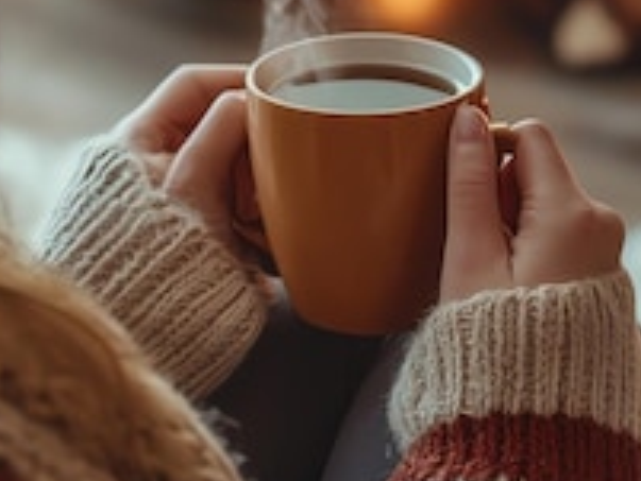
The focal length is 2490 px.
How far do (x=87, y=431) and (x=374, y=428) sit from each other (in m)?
0.33

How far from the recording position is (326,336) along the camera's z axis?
1157 mm

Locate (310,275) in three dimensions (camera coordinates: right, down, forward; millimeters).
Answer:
(-4, 16, 1106)

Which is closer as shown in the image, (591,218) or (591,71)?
(591,218)

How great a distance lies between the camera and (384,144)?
1069mm

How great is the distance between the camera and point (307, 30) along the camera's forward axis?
4.98 ft

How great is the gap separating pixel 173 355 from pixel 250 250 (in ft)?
0.27

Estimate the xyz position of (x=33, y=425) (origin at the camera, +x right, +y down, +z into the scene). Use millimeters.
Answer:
(-86, 55, 753)

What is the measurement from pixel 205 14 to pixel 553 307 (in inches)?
79.3

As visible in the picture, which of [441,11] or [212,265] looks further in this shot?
[441,11]

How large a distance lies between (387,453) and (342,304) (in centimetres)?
8

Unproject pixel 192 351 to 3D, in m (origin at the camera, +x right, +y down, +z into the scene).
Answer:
(-0.06, 0.05, 1.11)

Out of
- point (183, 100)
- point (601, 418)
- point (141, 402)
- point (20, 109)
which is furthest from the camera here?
point (20, 109)

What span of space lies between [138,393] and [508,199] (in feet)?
1.10

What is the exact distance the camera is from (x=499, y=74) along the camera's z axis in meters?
2.79

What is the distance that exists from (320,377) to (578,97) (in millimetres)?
1624

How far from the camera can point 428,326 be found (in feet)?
3.36

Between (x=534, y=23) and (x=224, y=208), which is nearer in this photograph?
(x=224, y=208)

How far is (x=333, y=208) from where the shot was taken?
108 cm

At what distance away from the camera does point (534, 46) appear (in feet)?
9.42

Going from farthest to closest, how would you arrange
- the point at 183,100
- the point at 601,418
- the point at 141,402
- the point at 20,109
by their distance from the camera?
the point at 20,109, the point at 183,100, the point at 601,418, the point at 141,402

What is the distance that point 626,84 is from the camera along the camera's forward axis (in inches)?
109

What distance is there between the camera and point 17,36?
9.69 ft
